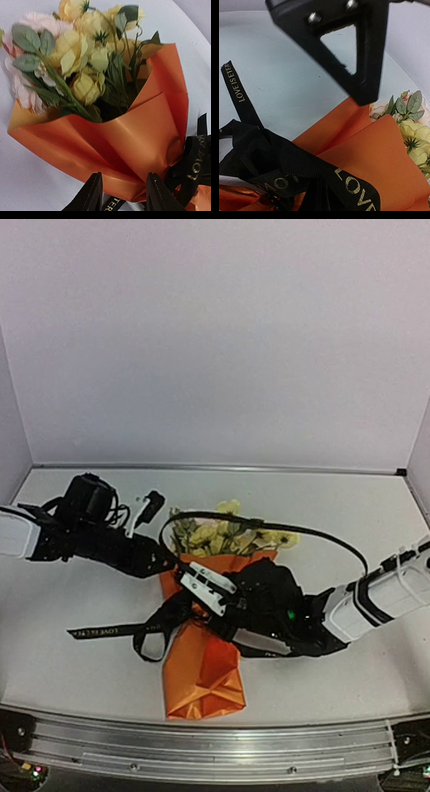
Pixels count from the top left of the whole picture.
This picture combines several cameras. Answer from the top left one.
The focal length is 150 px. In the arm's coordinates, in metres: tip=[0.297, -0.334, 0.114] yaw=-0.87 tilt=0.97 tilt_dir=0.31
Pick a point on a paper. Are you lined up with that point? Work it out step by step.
Paper: at (134, 140)
Going straight down, the gripper lands at: (104, 174)
Offset right in the image ≈ 0.015 m
Offset up in the image ≈ 0.030 m
Image right, in the arm's axes = (cos(yaw), sin(yaw)) = (cos(-0.87), sin(-0.87)) = (0.645, -0.764)
Image up, in the arm's axes = (-sin(yaw), cos(yaw)) = (0.764, 0.645)
Move = offset right × image right + offset up × image up = 0.015 × (0.645, -0.764) + 0.030 × (0.764, 0.645) = (0.033, 0.008) m
Goal = tip + move = (0.297, -0.334) + (0.033, 0.008) = (0.330, -0.326) m
Length of the move = √(0.033² + 0.008²) = 0.034 m
Lined up (within 0.02 m)? 0.034 ≥ 0.02, so no
